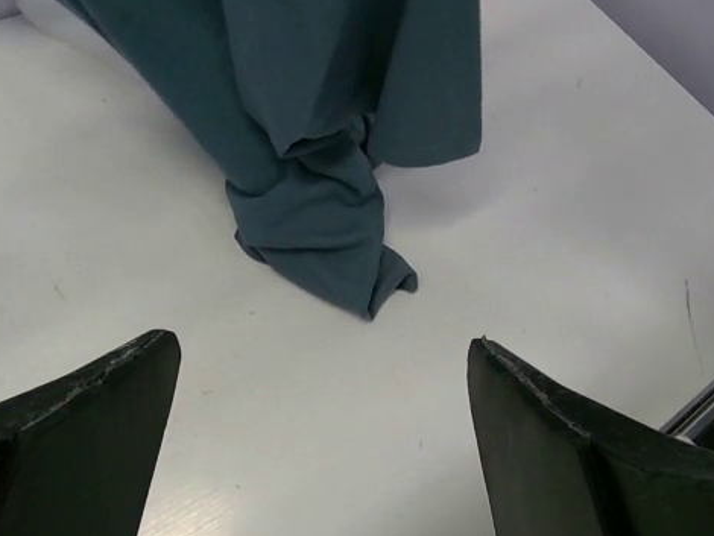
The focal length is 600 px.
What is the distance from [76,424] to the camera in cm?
9.5

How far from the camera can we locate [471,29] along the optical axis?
0.35 meters

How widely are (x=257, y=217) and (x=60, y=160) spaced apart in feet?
0.66

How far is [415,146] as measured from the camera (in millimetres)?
424

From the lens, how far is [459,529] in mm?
461

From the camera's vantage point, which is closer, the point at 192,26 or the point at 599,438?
the point at 599,438

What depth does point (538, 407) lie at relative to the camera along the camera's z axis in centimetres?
9.6

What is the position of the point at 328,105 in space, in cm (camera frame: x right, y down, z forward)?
(-2.0, -11.3, 41.9)

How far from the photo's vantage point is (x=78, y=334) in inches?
18.82

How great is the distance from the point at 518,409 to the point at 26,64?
25.48 inches

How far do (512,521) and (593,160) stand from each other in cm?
62.1

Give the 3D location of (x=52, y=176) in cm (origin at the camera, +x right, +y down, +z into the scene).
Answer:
(-27.9, -8.3, 53.9)

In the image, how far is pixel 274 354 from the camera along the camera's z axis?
1.638ft

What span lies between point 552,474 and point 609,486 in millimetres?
19

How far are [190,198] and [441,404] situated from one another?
0.29 metres

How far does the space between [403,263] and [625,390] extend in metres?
0.23

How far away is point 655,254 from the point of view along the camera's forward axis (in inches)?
24.24

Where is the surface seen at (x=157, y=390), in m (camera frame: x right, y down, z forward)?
(-0.046, 0.028, 0.136)

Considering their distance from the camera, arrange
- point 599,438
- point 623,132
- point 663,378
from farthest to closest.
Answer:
point 623,132 → point 663,378 → point 599,438

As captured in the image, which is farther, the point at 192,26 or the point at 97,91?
the point at 97,91

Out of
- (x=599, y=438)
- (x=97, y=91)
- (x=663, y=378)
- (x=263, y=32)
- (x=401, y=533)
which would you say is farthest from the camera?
(x=97, y=91)

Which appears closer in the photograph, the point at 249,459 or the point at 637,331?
the point at 249,459

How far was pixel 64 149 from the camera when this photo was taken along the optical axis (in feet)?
1.82
